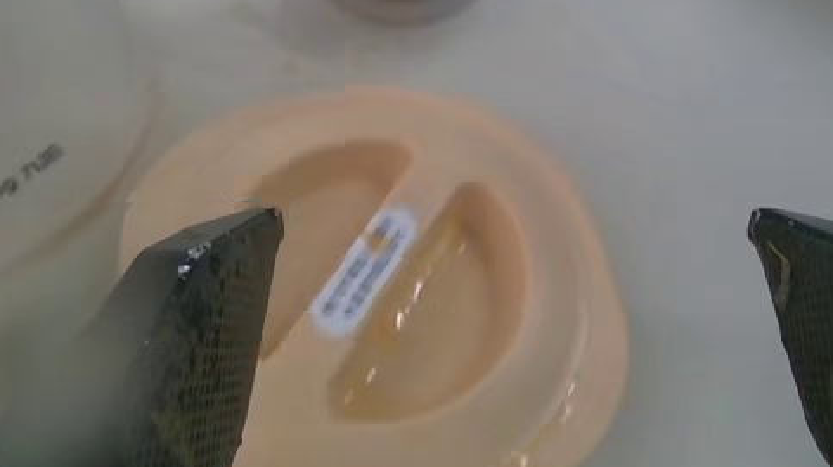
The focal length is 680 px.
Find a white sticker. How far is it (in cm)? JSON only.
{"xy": [342, 308], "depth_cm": 15.8}
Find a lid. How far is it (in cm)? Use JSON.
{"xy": [442, 374], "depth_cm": 16.5}
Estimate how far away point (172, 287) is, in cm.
6.5
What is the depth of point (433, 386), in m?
0.161
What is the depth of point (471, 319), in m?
0.176
